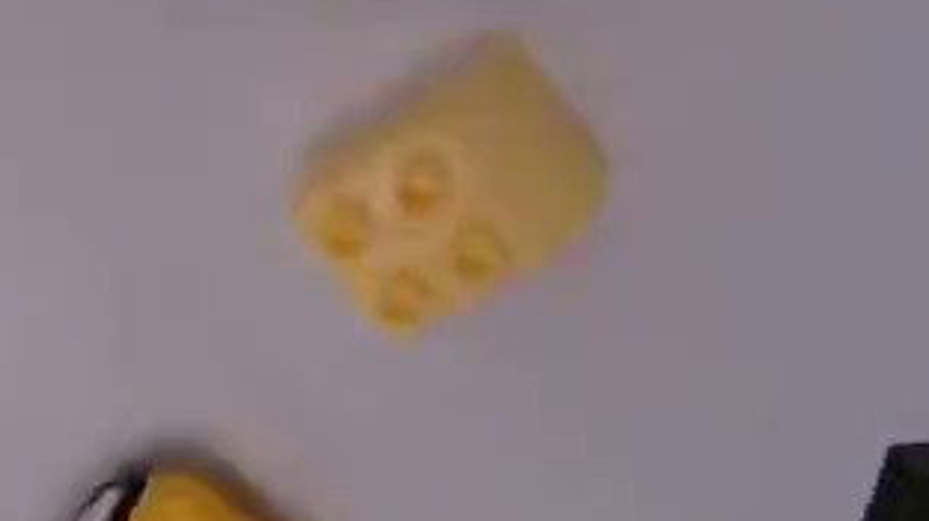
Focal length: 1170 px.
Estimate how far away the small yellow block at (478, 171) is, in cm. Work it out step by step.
Real size ≈ 5.0 cm
Endpoints: (331, 268), (570, 111)
Size in the image = √((570 - 331)² + (268 - 111)²) = 286 px
Depth = focal length · real size / size in the image = 1170 · 5.0 / 286 = 20.5 cm
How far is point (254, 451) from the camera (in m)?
0.24
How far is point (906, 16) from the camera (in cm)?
19.5
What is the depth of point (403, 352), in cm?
23.1
